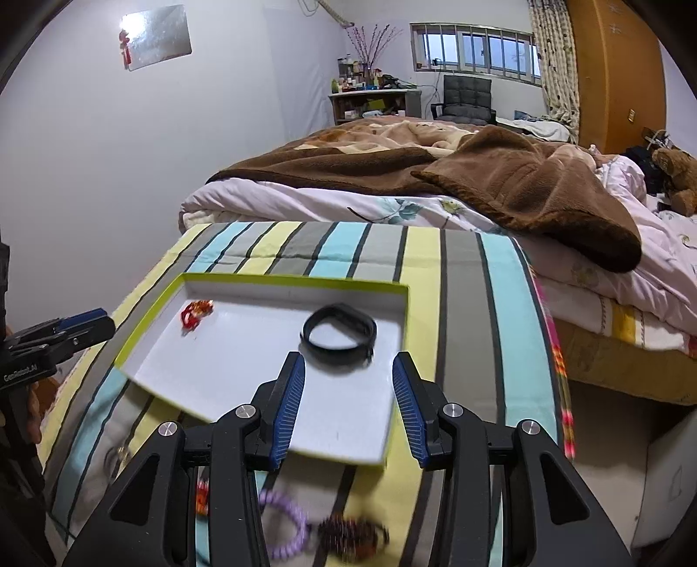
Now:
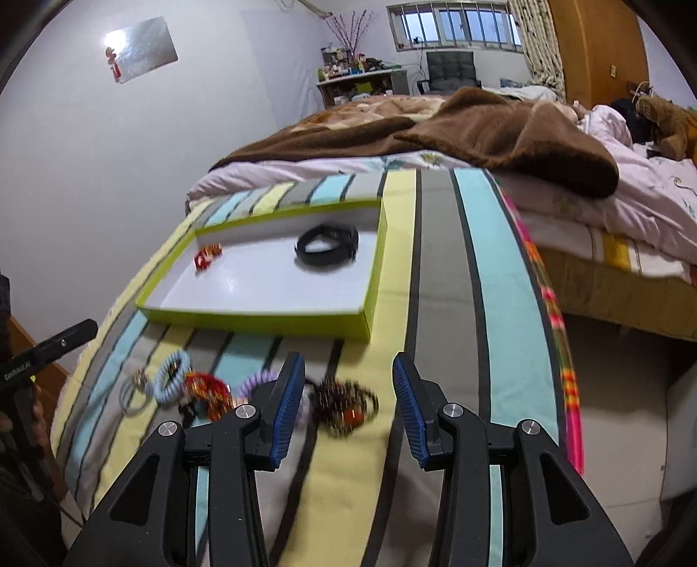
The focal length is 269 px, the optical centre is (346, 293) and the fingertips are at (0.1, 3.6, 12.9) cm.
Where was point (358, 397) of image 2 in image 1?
[369, 533]
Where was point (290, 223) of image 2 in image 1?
[295, 292]
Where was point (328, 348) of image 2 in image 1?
[338, 474]
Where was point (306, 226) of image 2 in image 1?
[314, 299]
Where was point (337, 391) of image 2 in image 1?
[346, 528]
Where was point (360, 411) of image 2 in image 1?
[370, 548]
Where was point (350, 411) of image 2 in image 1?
[360, 547]
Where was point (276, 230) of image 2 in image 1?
[278, 295]
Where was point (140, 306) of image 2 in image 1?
[117, 366]
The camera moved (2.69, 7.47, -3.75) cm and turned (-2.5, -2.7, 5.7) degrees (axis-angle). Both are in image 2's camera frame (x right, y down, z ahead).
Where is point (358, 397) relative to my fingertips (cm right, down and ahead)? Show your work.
In image 1: (369, 533)
Lens distortion: too large to triangulate
Depth by eye ≈ 15.2 cm
Right of the camera ≈ 0.7 cm
Down from the camera ≈ 6.2 cm
From the fingertips = (right, down, depth) − fingertips = (0.7, 6.2, 15.2) − (0.1, 3.6, 12.9) = (0.6, 2.6, 2.3) cm
Would closing now pinch that exact spot? no
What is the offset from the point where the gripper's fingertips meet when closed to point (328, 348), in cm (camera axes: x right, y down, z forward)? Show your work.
In image 1: (338, 474)
Lens distortion: too large to triangulate
Depth by eye ≈ 19.4 cm
Right of the camera = (x − centre x) × depth / focal length = (328 − 346) × 19.4 / 269 = -1.3 cm
Down from the camera = (y − centre y) × depth / focal length = (348 − 293) × 19.4 / 269 = 4.0 cm
From the fingertips = (right, down, depth) − fingertips = (-1.3, 4.0, 19.4) − (0.1, 3.6, 12.9) = (-1.4, 0.4, 6.5) cm
Would closing now pinch that exact spot? no
